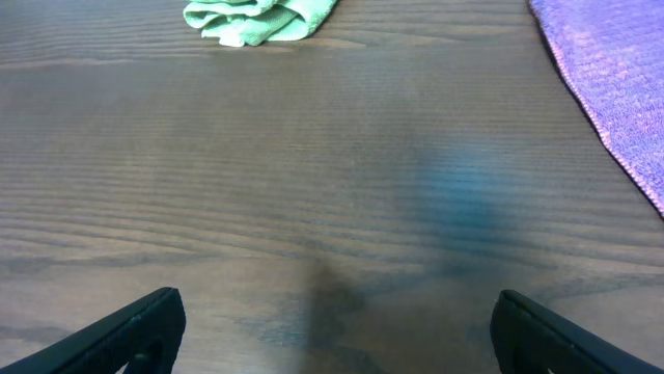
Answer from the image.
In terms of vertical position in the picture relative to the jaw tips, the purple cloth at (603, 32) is further up.
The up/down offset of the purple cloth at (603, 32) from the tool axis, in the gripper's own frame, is 6.7 cm up.
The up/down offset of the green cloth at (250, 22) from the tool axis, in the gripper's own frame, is 7.3 cm up.
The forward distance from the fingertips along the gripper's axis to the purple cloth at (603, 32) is 20.0 cm.
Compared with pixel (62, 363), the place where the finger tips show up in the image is higher.
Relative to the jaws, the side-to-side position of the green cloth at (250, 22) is 7.1 cm to the left.
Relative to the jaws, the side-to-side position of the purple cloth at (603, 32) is 19.8 cm to the right.
